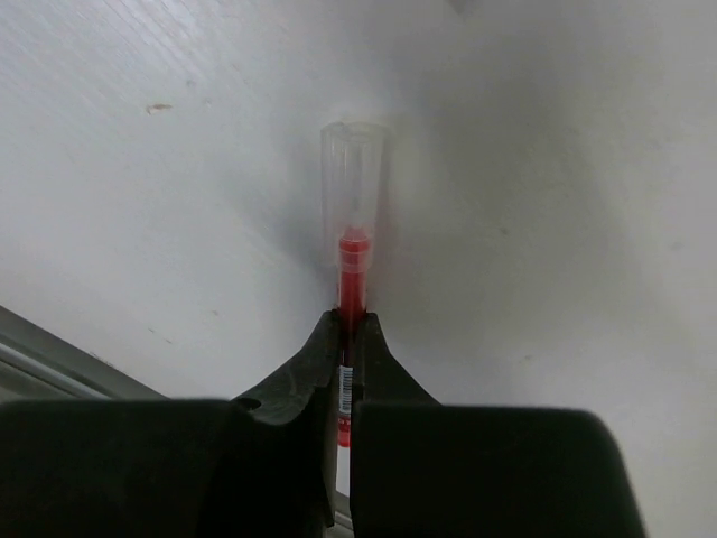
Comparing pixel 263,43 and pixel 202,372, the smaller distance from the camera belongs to pixel 263,43.
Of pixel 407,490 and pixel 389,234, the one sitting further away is pixel 389,234.
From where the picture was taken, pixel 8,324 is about 16.6 cm away.
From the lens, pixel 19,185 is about 12.6 cm away.
